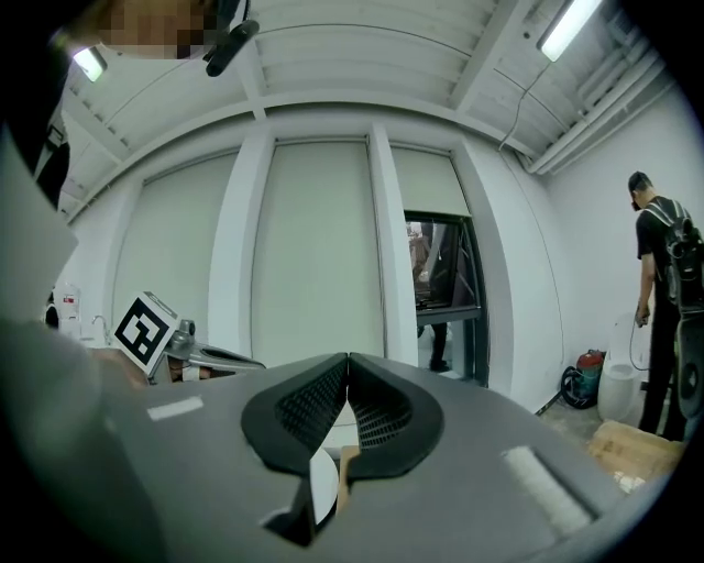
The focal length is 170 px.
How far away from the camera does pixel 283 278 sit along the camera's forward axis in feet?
3.141

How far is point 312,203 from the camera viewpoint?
105.7 centimetres

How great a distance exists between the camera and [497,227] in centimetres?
94.6

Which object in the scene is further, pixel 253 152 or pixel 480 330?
pixel 480 330

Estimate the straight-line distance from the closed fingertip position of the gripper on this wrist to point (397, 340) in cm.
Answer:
77.4

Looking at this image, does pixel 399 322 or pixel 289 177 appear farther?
pixel 289 177

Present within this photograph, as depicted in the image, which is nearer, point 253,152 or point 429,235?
point 253,152

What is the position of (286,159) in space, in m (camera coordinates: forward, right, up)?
(1.123, -0.511, 0.943)

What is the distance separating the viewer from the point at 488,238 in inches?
40.61

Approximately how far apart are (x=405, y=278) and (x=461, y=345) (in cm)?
108.5

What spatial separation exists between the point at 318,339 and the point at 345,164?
49.60 inches

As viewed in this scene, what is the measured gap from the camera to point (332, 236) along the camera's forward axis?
3.354 ft

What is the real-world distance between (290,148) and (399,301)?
1453 millimetres

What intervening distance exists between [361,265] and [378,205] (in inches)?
16.32

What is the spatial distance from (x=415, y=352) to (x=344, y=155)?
4.783 feet

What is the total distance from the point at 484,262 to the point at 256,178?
176.1 cm

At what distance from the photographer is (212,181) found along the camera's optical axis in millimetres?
1034

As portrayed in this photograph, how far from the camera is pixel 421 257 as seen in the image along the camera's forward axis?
1310mm

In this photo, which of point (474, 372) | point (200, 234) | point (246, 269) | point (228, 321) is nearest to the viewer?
point (228, 321)

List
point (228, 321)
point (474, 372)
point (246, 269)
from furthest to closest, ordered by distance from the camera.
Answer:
point (474, 372), point (246, 269), point (228, 321)

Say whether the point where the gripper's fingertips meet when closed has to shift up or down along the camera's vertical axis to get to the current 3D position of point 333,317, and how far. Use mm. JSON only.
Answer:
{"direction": "down", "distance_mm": 175}

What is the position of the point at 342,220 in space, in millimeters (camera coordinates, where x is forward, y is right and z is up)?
(1048, -50, 372)

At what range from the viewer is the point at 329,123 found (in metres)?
1.065

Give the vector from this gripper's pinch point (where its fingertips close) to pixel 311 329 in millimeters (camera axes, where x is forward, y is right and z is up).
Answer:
(809, -214, -244)

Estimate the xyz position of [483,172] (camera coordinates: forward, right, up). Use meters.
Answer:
(1.047, 1.130, 0.898)

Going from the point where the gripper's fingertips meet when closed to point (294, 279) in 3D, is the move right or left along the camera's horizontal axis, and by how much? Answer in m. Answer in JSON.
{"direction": "left", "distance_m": 0.327}

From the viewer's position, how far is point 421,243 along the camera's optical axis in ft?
4.258
